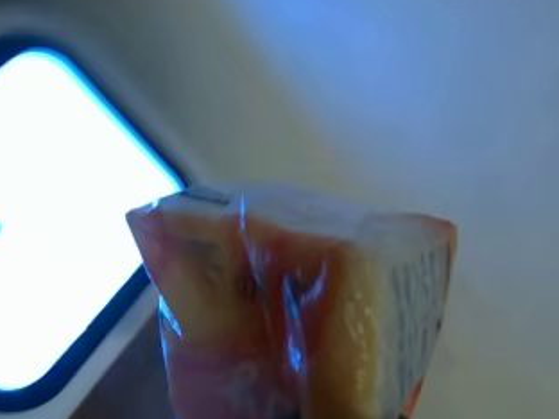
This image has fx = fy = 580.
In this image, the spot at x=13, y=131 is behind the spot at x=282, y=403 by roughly 2.7 inches.
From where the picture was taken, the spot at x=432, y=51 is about 6.7 inches away.
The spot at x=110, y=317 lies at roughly 6.7 inches from the camera.
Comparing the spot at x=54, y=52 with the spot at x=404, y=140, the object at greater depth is the spot at x=404, y=140.
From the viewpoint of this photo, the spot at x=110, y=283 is 6.7 inches away.
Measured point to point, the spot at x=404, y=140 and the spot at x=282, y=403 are 4.8 inches apart.
